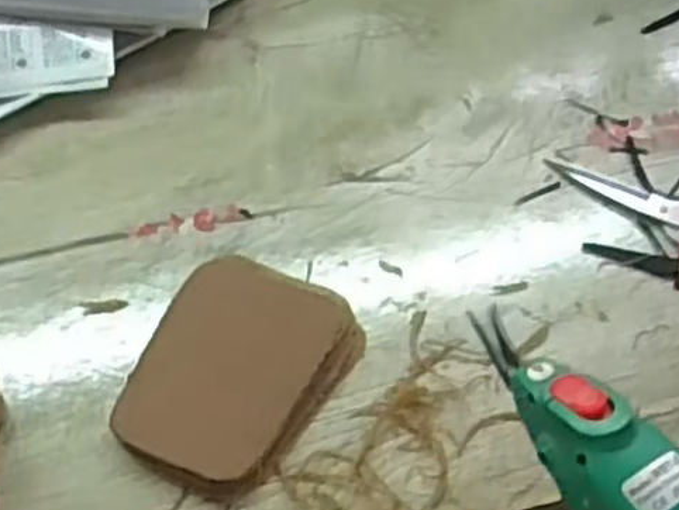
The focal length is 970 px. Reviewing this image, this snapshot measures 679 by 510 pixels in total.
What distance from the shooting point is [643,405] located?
50.8 cm

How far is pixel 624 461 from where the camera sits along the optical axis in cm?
32.6

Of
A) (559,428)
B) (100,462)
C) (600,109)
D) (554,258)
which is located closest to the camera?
(559,428)

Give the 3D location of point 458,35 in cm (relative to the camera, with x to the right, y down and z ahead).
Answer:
(8.3, -15.3, 67.4)

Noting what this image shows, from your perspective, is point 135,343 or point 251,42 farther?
point 251,42

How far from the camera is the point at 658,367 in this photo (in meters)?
0.518

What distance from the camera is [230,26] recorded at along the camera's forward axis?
683 millimetres

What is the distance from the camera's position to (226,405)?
0.488 metres

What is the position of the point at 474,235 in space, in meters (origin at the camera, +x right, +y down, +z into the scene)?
(0.080, -0.011, 0.573)

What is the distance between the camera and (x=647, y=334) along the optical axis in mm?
528

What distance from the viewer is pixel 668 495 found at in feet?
1.034

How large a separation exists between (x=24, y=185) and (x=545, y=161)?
32.4cm

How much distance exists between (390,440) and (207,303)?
12.1 cm

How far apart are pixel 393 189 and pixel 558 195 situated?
10.1 cm

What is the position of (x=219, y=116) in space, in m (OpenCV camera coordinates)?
(-0.078, -0.090, 0.629)

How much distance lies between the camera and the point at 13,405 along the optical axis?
1.651 feet

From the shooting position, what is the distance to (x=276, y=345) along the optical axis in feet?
1.658

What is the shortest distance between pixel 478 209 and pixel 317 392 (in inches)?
6.29

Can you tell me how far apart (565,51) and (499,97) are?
68 millimetres

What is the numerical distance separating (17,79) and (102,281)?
0.156m

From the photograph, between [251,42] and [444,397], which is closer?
[444,397]

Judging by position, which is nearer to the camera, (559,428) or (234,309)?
(559,428)

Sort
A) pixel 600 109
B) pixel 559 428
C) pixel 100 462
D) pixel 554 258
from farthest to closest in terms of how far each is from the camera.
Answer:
pixel 600 109 → pixel 554 258 → pixel 100 462 → pixel 559 428
